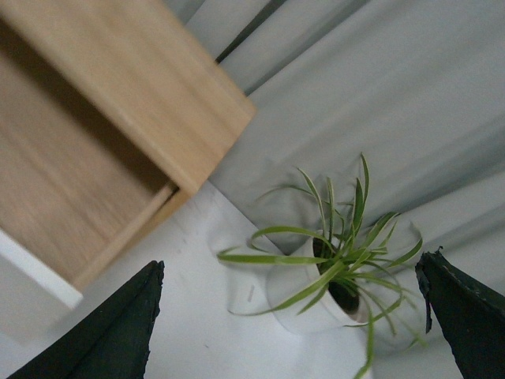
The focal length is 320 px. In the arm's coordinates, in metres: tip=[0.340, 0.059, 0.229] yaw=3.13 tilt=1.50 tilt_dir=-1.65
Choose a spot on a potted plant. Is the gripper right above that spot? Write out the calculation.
Potted plant: at (348, 254)
Where the gripper would land: (112, 370)
Offset right in the image: about 0.309 m
Offset up in the image: about 0.283 m
Image right, in the arm's axes = (cos(yaw), sin(yaw)) = (cos(3.13), sin(3.13)) = (-1.000, 0.012)
Image up, in the arm's axes = (-sin(yaw), cos(yaw)) = (-0.012, -1.000)
Move = offset right * image right + offset up * image up = 0.309 * (-1.000, 0.012) + 0.283 * (-0.012, -1.000) = (-0.312, -0.279) m
Goal = tip + move = (0.340, 0.059) + (-0.312, -0.279) = (0.028, -0.220) m
Distance to move = sqrt((-0.312)^2 + (-0.279)^2) = 0.419 m
Lined up (within 0.02 m)? 0.419 >= 0.02, so no
